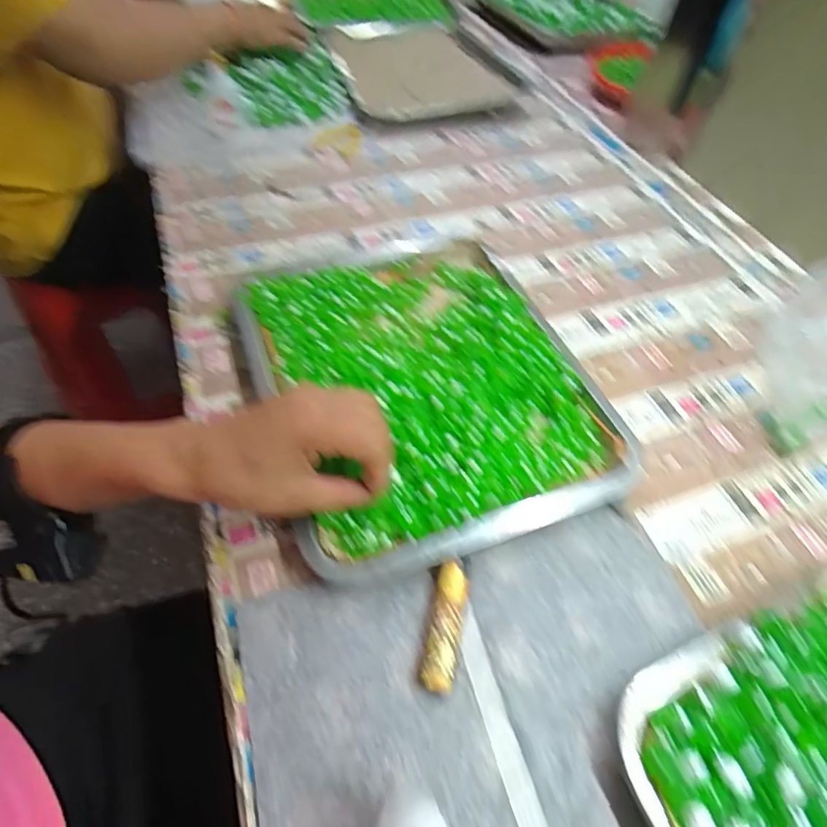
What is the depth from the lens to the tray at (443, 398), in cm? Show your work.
Opposite edges: (293, 534), (636, 439)
True size parallel to the image plane ≈ 30.1 cm
Apparent size = √((636 - 293)² + (534 - 439)²) = 356 px
Focal length ≈ 500 px
Distance from the camera = focal length × true size / apparent size = 500 × 30.1 / 356 = 42.3 cm
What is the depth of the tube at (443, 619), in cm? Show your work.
Opposite edges: (458, 561), (433, 694)
True size parallel to the image plane ≈ 8.2 cm
Apparent size = √((458 - 433)² + (694 - 561)²) = 135 px
Distance from the camera = focal length × true size / apparent size = 500 × 8.2 / 135 = 30.4 cm
